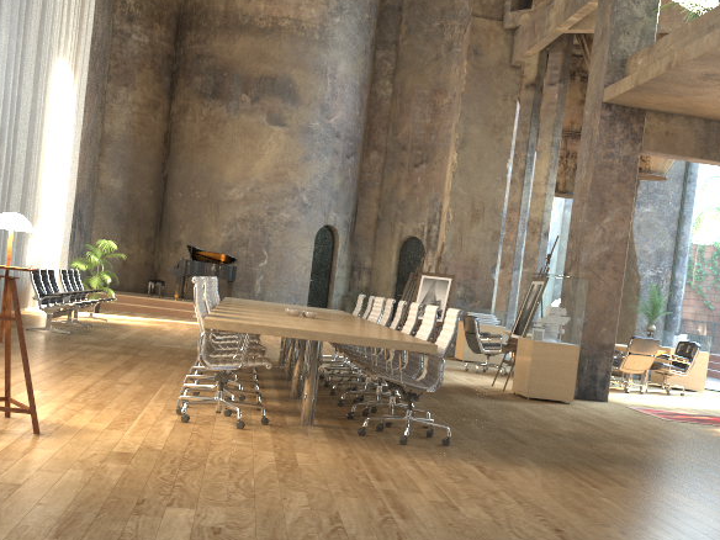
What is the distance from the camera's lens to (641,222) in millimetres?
20717

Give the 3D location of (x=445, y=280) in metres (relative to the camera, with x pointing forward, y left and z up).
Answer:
(19.19, -1.52, -0.19)

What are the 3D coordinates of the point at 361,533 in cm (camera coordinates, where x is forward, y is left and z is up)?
(476, -1, -117)

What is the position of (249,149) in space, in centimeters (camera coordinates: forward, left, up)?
(2693, 266, 289)

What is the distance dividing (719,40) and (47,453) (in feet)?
25.1

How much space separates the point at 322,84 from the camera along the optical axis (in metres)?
27.4

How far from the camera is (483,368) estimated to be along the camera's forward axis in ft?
57.1

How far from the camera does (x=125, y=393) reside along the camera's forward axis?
897cm

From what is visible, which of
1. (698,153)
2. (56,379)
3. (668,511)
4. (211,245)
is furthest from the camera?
(211,245)

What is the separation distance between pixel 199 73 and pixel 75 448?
22.3 m

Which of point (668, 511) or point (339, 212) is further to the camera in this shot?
point (339, 212)

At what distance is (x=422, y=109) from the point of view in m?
28.1

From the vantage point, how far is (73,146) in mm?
21790

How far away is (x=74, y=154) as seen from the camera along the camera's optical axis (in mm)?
21962

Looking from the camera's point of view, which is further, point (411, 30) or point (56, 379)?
point (411, 30)

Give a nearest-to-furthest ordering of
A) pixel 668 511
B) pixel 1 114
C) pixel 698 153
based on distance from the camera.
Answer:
pixel 668 511, pixel 698 153, pixel 1 114

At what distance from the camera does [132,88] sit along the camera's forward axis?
27205mm

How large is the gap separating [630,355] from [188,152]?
1474cm

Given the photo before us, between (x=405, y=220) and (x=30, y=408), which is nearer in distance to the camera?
(x=30, y=408)

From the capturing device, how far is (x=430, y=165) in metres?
27.8

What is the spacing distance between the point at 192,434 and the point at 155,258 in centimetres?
2171

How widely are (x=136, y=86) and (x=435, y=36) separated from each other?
755cm

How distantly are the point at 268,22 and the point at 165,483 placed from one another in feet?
74.5
